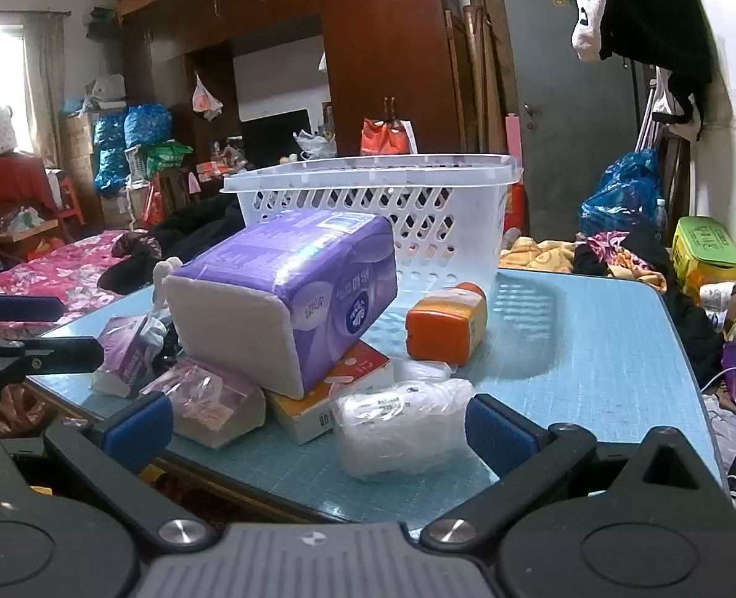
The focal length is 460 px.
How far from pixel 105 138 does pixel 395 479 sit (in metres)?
3.59

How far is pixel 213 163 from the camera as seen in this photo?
3.14m

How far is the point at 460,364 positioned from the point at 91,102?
12.431 feet

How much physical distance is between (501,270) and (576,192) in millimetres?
2376

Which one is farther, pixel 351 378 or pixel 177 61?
pixel 177 61

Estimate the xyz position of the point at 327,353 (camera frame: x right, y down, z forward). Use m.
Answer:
(-0.022, 0.030, 0.251)

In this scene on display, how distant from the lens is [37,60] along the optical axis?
104.79 inches

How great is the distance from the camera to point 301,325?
22.4cm

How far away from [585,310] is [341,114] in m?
2.52

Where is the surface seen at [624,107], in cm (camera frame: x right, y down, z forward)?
(153.9, -110.0, 224.6)

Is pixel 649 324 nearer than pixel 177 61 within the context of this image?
Yes

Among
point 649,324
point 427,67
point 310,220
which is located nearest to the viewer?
point 310,220

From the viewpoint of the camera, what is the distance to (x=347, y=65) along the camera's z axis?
249.3cm

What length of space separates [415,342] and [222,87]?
354.6cm

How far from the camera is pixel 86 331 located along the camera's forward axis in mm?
423

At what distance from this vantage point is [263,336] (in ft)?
0.75

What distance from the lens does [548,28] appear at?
2.22 meters

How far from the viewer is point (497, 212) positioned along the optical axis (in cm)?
37.1

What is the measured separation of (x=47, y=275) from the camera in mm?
1410

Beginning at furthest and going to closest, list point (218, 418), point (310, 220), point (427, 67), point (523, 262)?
point (427, 67) → point (523, 262) → point (310, 220) → point (218, 418)

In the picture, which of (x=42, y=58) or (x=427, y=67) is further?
(x=42, y=58)

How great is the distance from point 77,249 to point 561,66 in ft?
9.29

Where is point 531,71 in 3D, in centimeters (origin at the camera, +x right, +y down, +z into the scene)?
(99.2, -131.8, 235.6)
